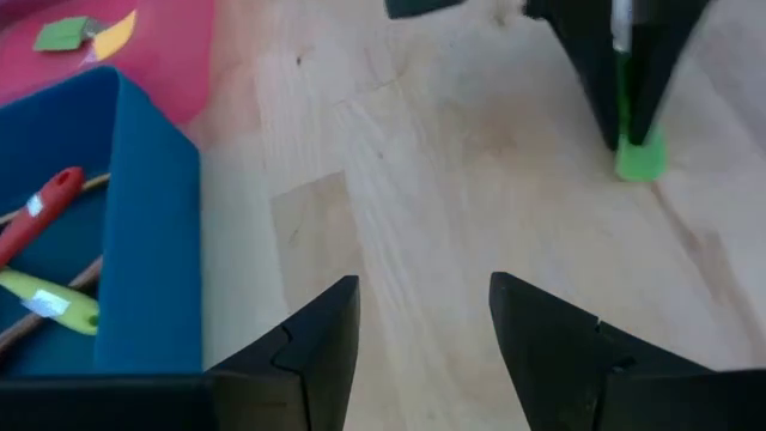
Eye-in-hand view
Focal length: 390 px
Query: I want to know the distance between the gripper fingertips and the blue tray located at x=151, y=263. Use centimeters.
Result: 13.9
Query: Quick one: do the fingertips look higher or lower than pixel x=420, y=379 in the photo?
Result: higher
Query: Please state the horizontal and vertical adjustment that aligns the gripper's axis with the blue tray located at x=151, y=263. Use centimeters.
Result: left: 12.0 and down: 2.6
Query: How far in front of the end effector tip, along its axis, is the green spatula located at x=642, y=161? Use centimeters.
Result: 7.8
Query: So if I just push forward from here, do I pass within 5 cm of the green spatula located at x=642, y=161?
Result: no
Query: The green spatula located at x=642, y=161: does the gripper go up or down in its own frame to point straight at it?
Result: up
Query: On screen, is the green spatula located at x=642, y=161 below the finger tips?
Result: no
